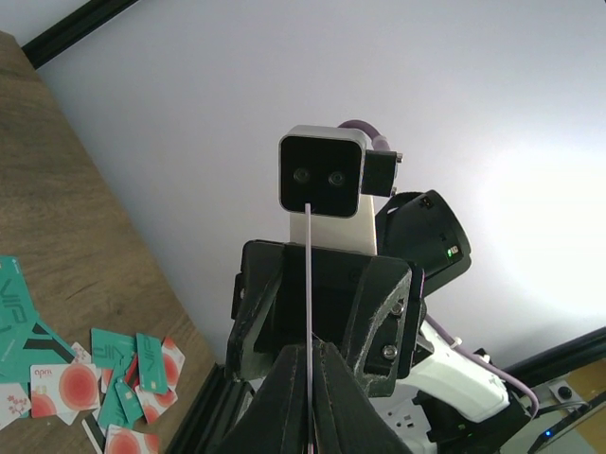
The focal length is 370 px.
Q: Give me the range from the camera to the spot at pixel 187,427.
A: It's roughly 23 in from the lens.
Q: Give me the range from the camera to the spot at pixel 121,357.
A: It's roughly 21 in from the lens.
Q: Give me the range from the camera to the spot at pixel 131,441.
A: It's roughly 18 in from the lens.
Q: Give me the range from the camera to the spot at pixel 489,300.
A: It's roughly 30 in from the lens.
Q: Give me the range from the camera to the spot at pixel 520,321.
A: It's roughly 30 in from the lens.
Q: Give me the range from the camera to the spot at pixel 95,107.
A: It's roughly 29 in from the lens.
